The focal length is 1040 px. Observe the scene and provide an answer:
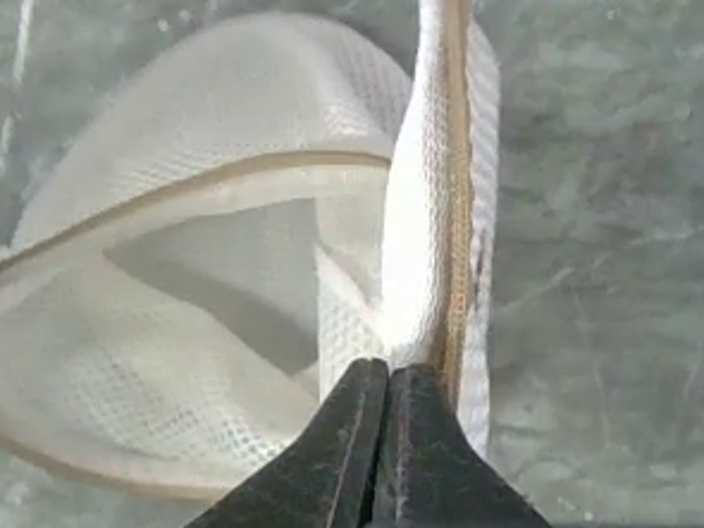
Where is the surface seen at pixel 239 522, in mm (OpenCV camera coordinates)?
(-9, 21, 88)

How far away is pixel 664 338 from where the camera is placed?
14.79 inches

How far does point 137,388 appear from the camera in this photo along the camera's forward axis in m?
0.37

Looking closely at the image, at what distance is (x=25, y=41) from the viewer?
47.9cm

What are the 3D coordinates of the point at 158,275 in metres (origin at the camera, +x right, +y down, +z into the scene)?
(-0.065, 0.004, 0.360)

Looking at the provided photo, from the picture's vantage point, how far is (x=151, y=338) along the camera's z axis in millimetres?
363

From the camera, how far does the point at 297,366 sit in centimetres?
35.0

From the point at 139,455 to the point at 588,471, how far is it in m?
0.16

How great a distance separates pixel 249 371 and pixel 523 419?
106 mm

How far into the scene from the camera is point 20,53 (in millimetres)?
479

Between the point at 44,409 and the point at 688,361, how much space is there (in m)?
0.23

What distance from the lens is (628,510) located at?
369 millimetres

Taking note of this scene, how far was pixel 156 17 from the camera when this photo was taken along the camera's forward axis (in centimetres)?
46.1

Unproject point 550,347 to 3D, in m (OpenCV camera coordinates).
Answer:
(0.075, 0.031, 0.387)

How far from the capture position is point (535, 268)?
39.4cm

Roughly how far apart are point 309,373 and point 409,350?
0.20m

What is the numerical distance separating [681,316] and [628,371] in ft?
0.09
